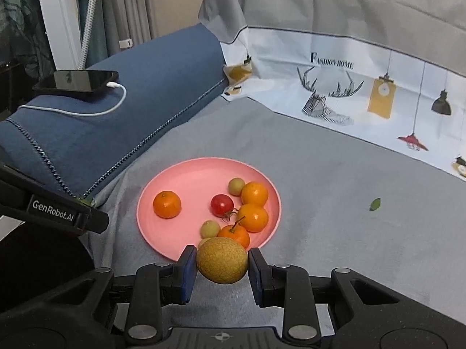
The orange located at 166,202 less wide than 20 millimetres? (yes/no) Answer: No.
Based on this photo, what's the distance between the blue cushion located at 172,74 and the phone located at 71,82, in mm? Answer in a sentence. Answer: The straight-line distance between the blue cushion located at 172,74 and the phone located at 71,82 is 202 millimetres.
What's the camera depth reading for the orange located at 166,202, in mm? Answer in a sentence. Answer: Relative to the camera, the orange located at 166,202 sits at a depth of 366 millimetres.
